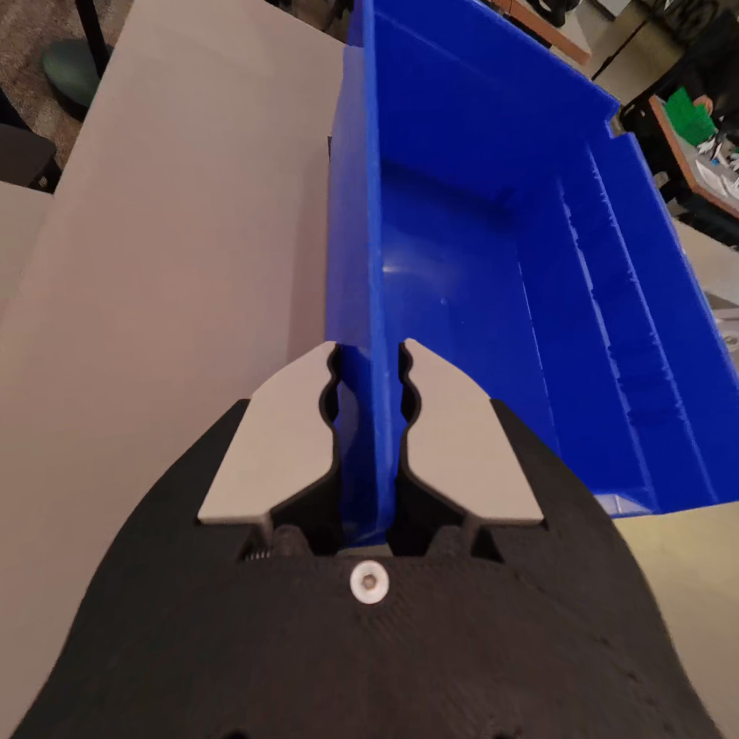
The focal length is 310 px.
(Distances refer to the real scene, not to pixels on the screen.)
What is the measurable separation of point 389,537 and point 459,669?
74mm

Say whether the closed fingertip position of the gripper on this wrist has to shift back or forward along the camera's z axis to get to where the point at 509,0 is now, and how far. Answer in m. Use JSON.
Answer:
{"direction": "forward", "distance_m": 0.866}

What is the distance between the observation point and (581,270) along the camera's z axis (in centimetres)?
23.7

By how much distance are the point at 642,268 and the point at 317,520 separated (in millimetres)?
253

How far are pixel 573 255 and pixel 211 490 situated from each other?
11.31 inches

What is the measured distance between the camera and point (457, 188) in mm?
284

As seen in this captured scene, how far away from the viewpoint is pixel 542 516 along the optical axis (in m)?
0.062

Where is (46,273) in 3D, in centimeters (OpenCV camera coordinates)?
(-15.0, -4.5, 14.4)

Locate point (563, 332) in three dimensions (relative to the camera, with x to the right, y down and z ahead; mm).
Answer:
(152, -29, 243)

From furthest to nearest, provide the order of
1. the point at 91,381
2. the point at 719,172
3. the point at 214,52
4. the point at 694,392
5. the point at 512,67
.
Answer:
the point at 719,172
the point at 214,52
the point at 512,67
the point at 694,392
the point at 91,381

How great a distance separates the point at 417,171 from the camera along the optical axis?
0.878 ft

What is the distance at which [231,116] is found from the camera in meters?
0.219

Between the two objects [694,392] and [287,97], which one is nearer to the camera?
[694,392]

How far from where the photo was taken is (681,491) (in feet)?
0.567

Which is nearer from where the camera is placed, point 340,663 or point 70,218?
point 340,663

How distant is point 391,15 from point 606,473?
31.1cm

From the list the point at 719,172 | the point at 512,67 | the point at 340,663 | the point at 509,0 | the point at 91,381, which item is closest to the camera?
the point at 340,663

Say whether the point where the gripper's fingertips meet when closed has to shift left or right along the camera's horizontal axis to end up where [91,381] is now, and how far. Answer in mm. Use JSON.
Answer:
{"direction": "left", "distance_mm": 124}

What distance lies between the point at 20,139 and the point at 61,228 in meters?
0.604

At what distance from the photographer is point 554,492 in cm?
6.7

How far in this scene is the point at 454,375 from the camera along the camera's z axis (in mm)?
103

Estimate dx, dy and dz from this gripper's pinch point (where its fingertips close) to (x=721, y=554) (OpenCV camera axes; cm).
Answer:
(31.4, 17.6, 13.5)

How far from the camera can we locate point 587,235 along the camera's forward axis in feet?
0.777

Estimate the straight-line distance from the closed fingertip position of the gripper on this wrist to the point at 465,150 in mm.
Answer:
216

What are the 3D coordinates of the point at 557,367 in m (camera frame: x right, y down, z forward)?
(0.148, -0.001, 0.244)

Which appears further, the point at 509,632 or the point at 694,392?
the point at 694,392

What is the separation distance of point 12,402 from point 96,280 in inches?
2.51
